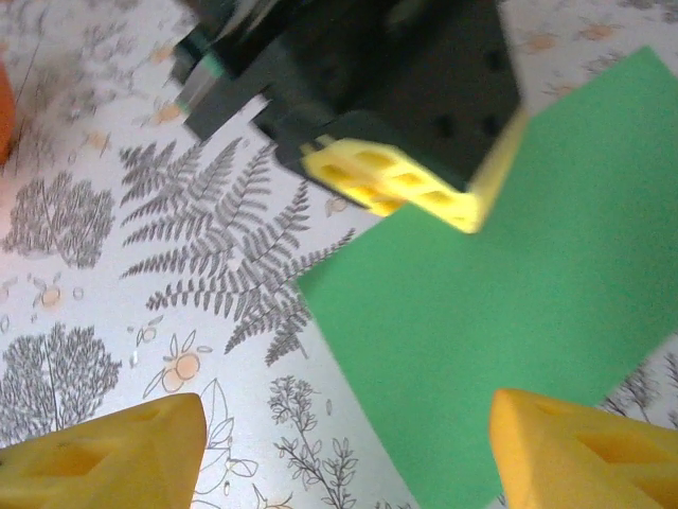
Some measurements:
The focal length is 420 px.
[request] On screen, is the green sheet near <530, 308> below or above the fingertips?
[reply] above
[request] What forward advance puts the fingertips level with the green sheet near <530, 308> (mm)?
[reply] 51
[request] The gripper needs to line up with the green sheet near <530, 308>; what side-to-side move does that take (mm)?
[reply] right: 64
